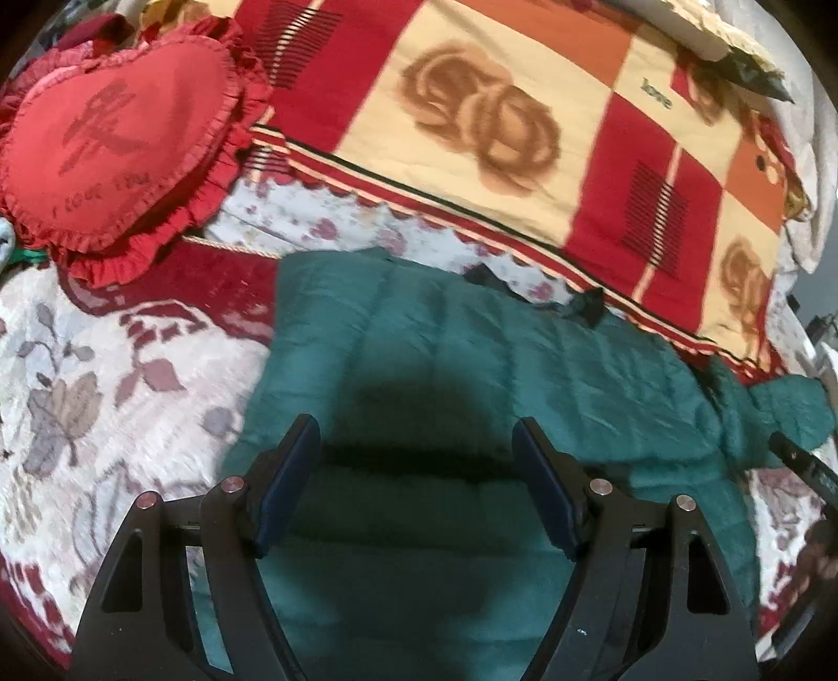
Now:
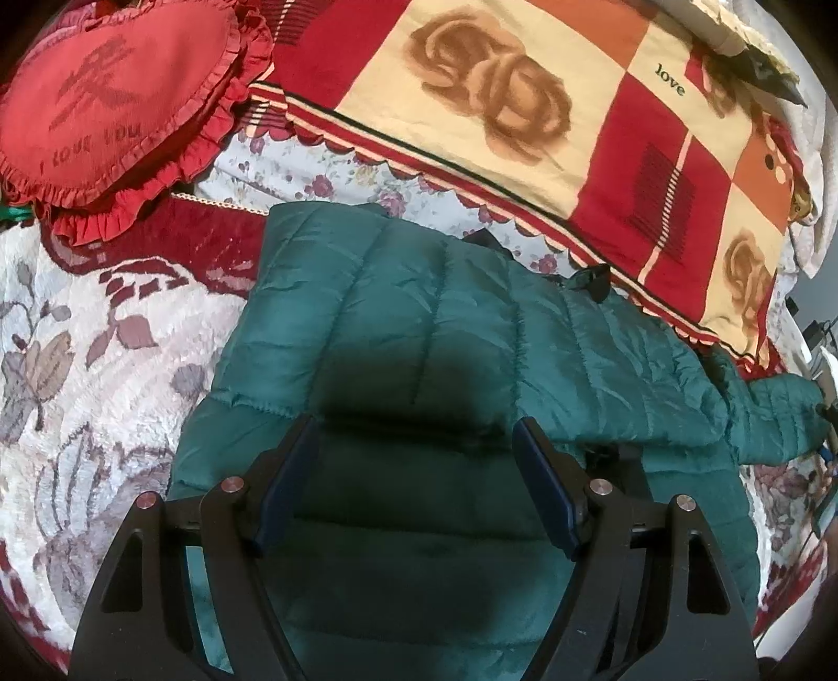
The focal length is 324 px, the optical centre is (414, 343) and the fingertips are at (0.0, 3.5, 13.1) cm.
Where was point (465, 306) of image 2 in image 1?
[462, 352]
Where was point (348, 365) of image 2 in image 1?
[360, 409]
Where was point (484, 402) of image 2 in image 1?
[480, 438]
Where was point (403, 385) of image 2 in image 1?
[409, 426]
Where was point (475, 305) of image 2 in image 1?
[471, 349]
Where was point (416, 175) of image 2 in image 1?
[414, 215]
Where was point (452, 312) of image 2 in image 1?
[451, 357]
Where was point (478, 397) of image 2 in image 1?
[475, 434]
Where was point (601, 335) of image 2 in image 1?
[591, 364]
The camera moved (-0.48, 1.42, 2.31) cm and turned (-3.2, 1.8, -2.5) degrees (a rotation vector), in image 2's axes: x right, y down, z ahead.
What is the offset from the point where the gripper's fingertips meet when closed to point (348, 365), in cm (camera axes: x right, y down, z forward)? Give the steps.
Same point in image 1: (360, 409)
Lens distortion: too large to triangulate
Depth by eye ~ 14.2 cm
Right of the camera = (x - centre x) * depth / focal length = (348 - 414) * 14.2 / 324 = -2.9 cm
Down from the camera = (y - centre y) * depth / focal length = (365 - 343) * 14.2 / 324 = 1.0 cm
Offset = (right, down, depth) - fingertips = (-2.9, 1.0, 14.2) - (0.0, 3.5, 13.1) = (-2.9, -2.5, 1.1) cm
Between the fingers? no
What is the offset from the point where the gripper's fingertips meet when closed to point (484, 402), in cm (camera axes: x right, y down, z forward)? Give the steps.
Same point in image 1: (480, 438)
Lens distortion: small
With the camera's turn undone = (480, 438) rotated by (3.2, -1.8, 2.5) degrees = (465, 421)
Parallax in x = 465 - 484 = -19 px
Pixels from centre = 465 - 414 = 51 px
Depth = (focal length * move right - pixels from centre * move ahead) / parallax = (324 * (-0.48) - 51 * 2.31) / (-19) = (-155.52 - 117.81) / (-19) = -273.33 / (-19) = 14.4 cm
Right of the camera = (x - centre x) * depth / focal length = (484 - 414) * 14.4 / 324 = 3.1 cm
Down from the camera = (y - centre y) * depth / focal length = (402 - 343) * 14.4 / 324 = 2.6 cm
Offset = (right, down, depth) - fingertips = (3.1, 2.6, 14.4) - (0.0, 3.5, 13.1) = (3.1, -0.9, 1.3) cm
Between the fingers? maybe
